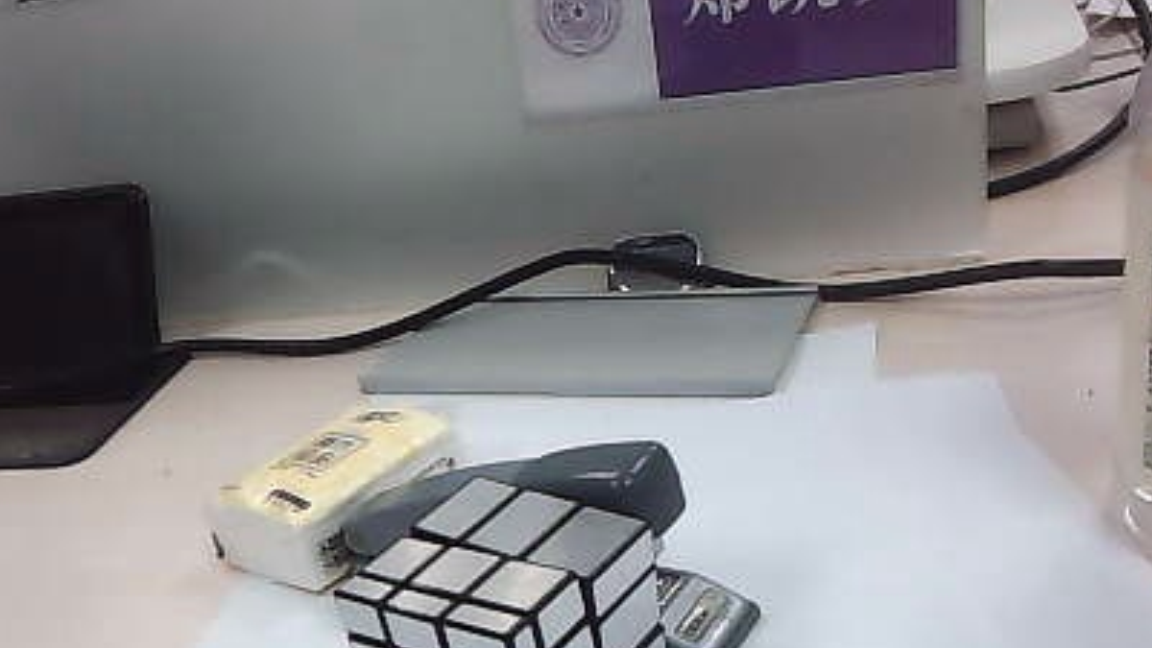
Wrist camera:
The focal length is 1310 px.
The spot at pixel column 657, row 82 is 9.0 centimetres above the table.
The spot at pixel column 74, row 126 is 10.3 centimetres above the table.
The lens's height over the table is 22.8 centimetres.
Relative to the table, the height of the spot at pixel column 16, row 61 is 13.6 centimetres.
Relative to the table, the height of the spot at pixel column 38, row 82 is 12.5 centimetres.
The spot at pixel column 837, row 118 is 6.5 centimetres above the table.
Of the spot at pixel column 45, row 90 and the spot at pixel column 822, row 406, the spot at pixel column 45, row 90 is higher.
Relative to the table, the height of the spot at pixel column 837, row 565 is 0.0 centimetres.
